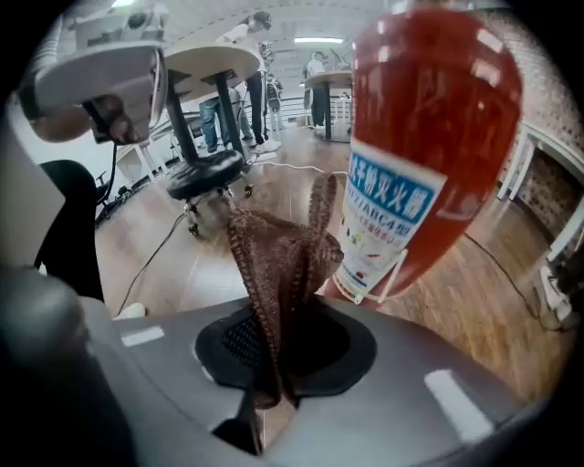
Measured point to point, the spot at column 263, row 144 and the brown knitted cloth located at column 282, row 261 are one hundred forty-two centimetres apart.
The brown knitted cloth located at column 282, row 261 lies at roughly seven centimetres from the camera.
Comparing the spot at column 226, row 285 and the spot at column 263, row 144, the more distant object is the spot at column 263, row 144.
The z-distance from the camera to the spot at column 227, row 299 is thirty centimetres.
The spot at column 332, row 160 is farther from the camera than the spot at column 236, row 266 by fifty centimetres.
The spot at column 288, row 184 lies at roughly sixty-seven centimetres from the camera.
